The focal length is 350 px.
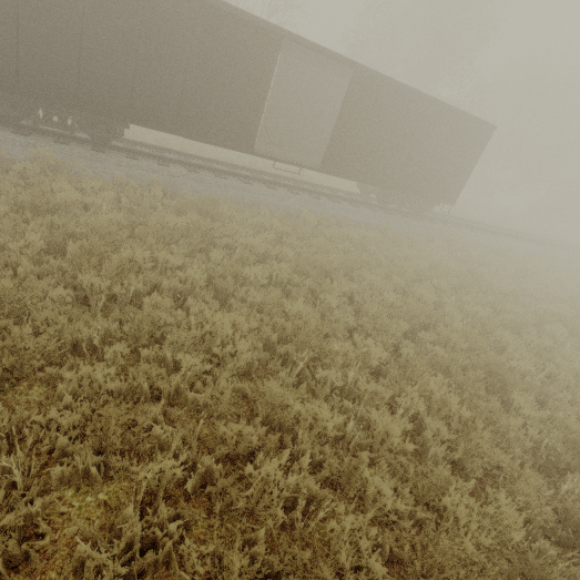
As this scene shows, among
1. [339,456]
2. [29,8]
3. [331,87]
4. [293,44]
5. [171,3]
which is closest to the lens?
[339,456]

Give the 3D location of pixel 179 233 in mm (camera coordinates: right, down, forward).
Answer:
(-2637, -1345, 8177)

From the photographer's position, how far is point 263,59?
10397mm

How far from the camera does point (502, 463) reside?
4894 millimetres

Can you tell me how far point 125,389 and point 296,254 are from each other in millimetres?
6214

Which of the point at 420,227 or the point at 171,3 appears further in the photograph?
the point at 420,227

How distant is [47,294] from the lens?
4952mm

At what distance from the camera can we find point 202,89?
10.1 metres

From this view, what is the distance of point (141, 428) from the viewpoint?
3525 millimetres

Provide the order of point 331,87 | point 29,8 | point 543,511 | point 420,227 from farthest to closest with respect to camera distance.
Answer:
point 420,227, point 331,87, point 29,8, point 543,511

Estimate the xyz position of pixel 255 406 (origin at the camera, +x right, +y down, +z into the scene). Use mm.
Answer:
(-440, 1435, 4441)

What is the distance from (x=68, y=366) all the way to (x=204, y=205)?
242 inches

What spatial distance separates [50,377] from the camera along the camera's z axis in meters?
3.98

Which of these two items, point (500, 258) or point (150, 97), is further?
point (500, 258)

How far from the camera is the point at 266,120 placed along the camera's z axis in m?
14.7

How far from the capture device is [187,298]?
19.6ft

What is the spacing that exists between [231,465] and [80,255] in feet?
13.7

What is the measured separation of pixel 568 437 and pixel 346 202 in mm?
11962

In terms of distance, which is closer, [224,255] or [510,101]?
[224,255]

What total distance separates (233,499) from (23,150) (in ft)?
33.7

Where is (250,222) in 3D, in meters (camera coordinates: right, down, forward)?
(-1.12, -1.88, 9.65)
